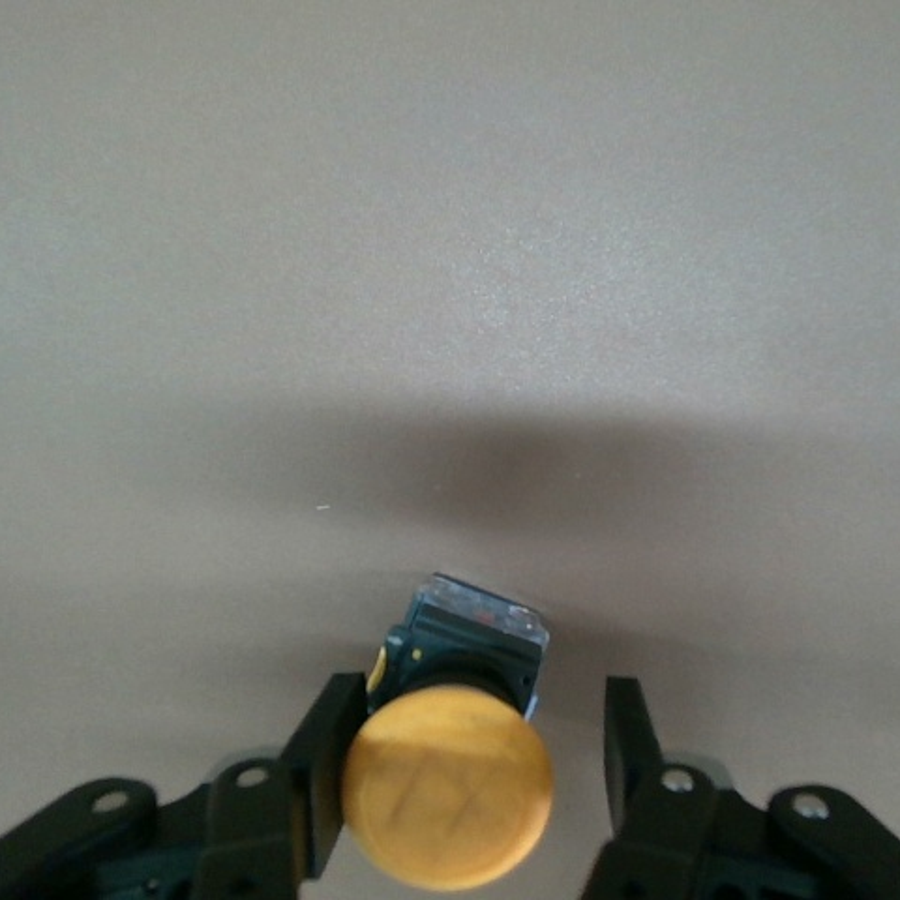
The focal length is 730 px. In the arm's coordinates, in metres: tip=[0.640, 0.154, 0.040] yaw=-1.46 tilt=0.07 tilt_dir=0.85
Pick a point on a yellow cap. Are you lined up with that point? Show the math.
Yellow cap: at (447, 786)
Where the gripper would land: (489, 716)
Gap right in the image ≈ -0.002 m
Gap up in the image ≈ 0.006 m (measured in the arm's xy plane; from this camera angle, the point appears below the landing spot)
Image right, in the arm's axes = (cos(yaw), sin(yaw)) = (cos(-1.46), sin(-1.46)) = (0.111, -0.994)
Image up, in the arm's axes = (-sin(yaw), cos(yaw)) = (0.994, 0.111)
Move = gap right × image right + gap up × image up = -0.002 × (0.111, -0.994) + 0.006 × (0.994, 0.111) = (0.006, 0.003) m
Goal = tip + move = (0.640, 0.154) + (0.006, 0.003) = (0.646, 0.157) m
Distance to move = √(0.006² + 0.003²) = 0.007 m
Lined up (within 0.02 m)? 0.007 < 0.02, so yes
